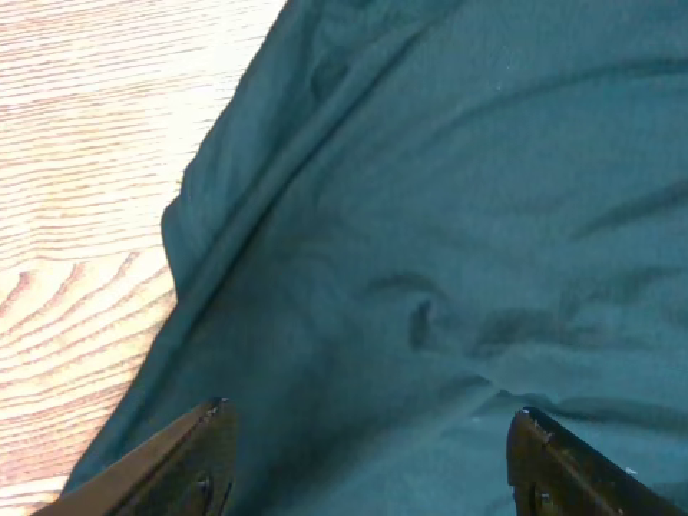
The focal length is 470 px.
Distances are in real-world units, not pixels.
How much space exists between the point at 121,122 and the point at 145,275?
8.6 cm

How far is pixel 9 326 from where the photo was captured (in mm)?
275

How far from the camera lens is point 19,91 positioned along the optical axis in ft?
0.861

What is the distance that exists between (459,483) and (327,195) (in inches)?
7.56

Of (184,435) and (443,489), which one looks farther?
(443,489)

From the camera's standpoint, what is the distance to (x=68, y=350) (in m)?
0.277

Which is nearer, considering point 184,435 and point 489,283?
point 184,435

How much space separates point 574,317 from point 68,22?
1.082 ft

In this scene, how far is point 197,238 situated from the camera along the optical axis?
10.61 inches

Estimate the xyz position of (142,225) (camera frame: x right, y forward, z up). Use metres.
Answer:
(-0.113, 0.270, 0.018)

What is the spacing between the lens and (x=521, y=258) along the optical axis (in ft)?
0.884

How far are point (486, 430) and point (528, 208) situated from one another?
13.6 centimetres

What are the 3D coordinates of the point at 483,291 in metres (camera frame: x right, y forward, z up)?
(0.083, 0.271, -0.020)

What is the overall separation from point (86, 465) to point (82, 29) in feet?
0.807

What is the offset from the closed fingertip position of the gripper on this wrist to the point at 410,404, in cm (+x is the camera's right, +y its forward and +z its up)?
(3.4, 18.1, -5.4)

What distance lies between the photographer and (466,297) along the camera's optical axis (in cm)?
27.1

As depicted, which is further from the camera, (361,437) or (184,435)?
(361,437)

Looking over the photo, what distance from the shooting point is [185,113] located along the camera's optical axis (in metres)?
0.263

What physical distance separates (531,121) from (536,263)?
83mm

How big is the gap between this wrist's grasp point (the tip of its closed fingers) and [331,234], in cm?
18.0

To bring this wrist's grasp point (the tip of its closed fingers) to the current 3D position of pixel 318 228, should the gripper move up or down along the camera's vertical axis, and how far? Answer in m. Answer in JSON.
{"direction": "up", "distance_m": 0.051}

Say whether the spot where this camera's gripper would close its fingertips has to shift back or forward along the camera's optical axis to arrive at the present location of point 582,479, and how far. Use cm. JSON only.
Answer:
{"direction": "back", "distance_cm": 3.2}

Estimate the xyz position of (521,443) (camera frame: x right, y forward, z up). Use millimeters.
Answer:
(34, 88, -36)

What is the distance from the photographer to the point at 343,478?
27.9 cm

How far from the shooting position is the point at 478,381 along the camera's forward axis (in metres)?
0.275
